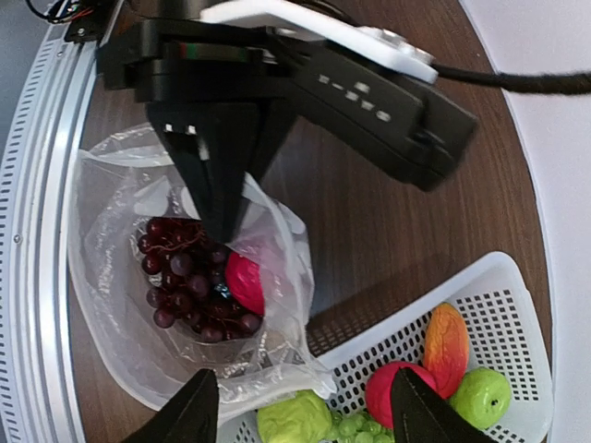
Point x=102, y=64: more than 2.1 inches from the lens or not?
yes
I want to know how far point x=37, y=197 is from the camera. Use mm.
284
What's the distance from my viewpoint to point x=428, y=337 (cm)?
31.5
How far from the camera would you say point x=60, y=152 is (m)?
0.302
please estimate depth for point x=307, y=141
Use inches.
14.7
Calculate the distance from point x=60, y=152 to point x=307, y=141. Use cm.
31.4
